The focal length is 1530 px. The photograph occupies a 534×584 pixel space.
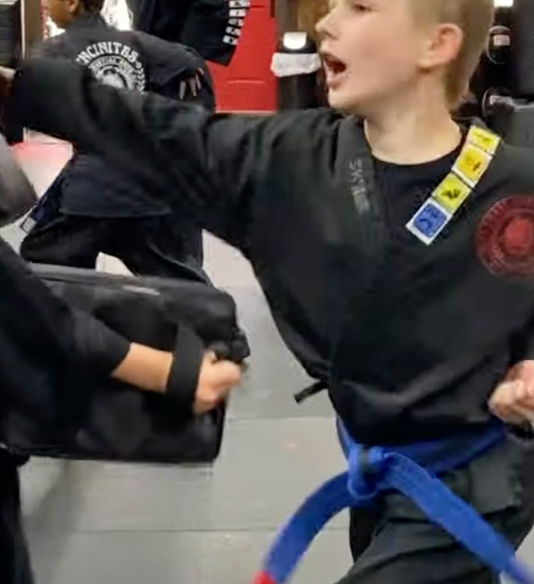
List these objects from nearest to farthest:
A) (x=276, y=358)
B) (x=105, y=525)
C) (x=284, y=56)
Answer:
(x=105, y=525)
(x=276, y=358)
(x=284, y=56)

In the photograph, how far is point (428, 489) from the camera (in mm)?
1820

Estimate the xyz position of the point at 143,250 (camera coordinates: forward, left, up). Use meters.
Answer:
(4.29, 0.35, 0.11)

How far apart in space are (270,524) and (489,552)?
1805 mm

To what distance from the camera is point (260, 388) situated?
479cm

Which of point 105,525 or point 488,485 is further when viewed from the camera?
point 105,525

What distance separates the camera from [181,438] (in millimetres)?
1802

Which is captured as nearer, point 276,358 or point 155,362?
point 155,362

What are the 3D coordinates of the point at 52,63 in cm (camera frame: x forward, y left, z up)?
(198, 28, 30)

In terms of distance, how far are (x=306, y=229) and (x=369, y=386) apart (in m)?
0.21

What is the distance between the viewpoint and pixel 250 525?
11.7 ft

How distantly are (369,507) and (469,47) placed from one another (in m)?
0.59

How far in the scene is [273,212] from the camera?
6.33 feet

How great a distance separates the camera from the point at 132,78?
4.21m

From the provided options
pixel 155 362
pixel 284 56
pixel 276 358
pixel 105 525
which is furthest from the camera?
pixel 284 56

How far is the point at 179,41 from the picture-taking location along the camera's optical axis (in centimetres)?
555

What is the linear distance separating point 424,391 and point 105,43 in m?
2.58

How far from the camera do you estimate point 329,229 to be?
6.13 ft

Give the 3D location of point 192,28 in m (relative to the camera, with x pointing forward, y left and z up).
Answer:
(5.46, 0.26, 0.93)

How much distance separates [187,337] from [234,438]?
2.46m

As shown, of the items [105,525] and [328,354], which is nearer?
[328,354]

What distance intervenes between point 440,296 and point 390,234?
0.31 feet

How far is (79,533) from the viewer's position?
11.4ft
